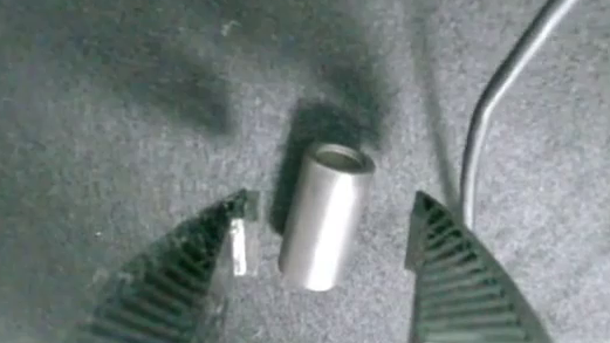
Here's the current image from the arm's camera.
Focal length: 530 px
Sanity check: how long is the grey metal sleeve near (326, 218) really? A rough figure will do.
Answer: 2 in.
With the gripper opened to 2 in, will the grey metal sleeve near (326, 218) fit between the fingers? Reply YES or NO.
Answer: YES.
